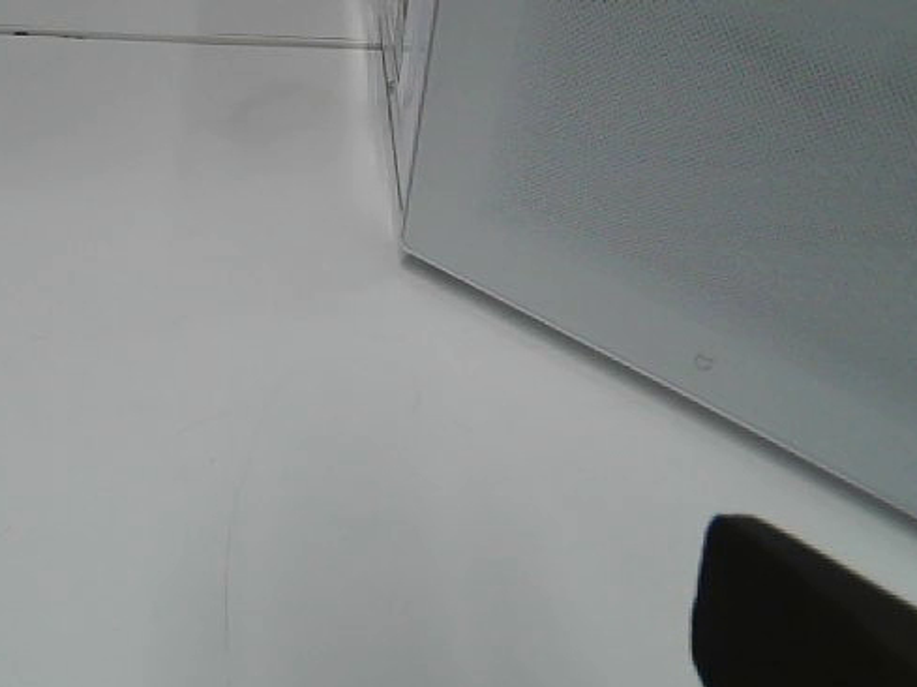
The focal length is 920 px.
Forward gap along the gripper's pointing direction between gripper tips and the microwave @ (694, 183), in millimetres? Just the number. 291
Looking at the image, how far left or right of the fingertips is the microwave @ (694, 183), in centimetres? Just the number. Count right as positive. 15.4
